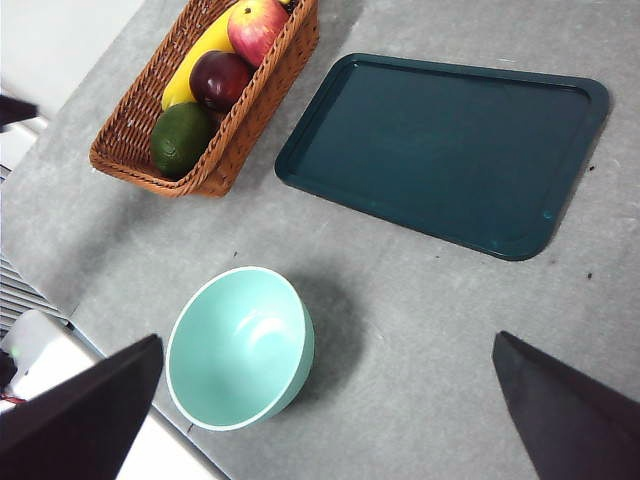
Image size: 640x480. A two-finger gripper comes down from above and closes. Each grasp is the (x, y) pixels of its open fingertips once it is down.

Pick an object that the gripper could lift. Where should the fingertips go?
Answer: [[221, 442], [266, 334]]

